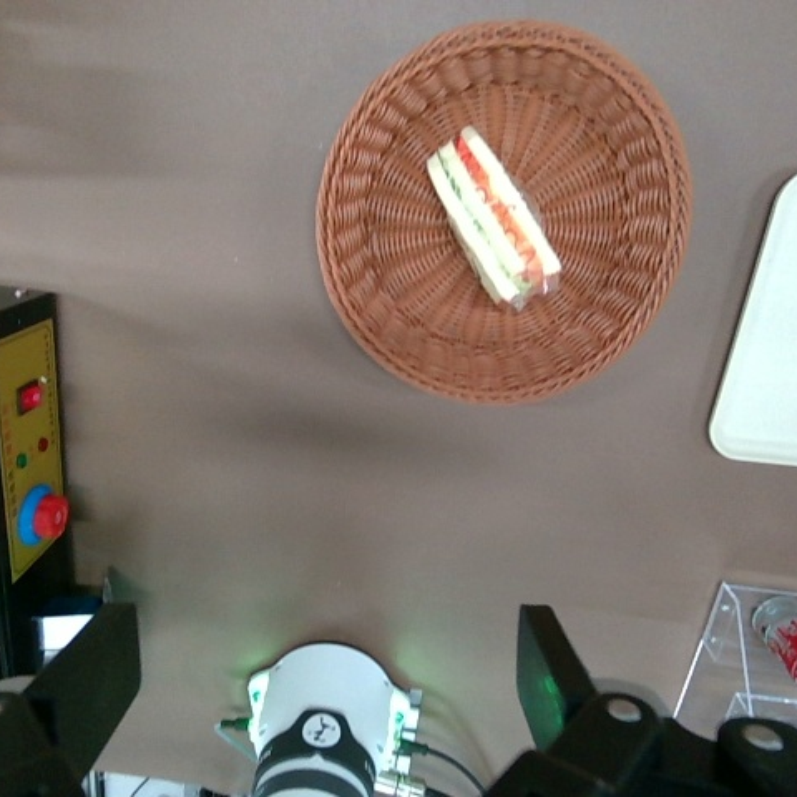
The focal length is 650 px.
The real width of the basket is roughly twenty-nine centimetres.
Of the two, the yellow panel and the sandwich, the farther is the yellow panel.
The photo places the basket at a depth of fifty-seven centimetres.
The straight-line distance between the basket located at [394, 293] and the yellow panel located at [19, 440] is thirty-six centimetres.
